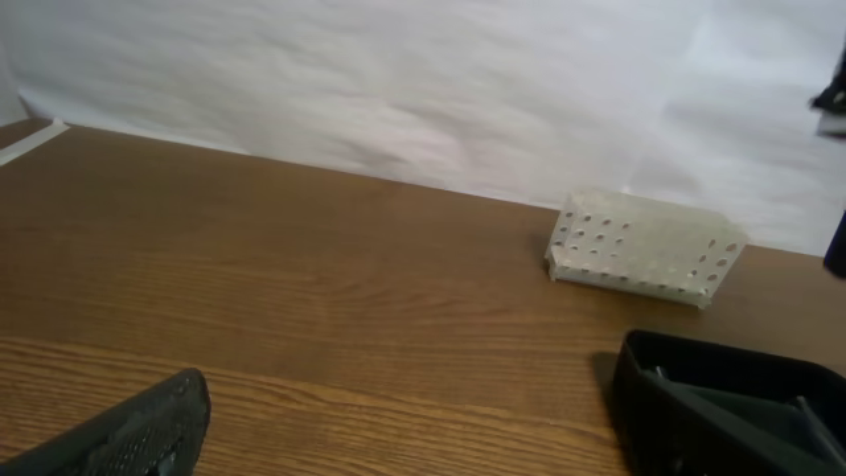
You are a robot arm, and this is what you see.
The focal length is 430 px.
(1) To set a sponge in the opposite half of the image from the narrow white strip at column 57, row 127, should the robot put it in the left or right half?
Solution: right
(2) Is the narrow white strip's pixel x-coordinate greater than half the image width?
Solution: no
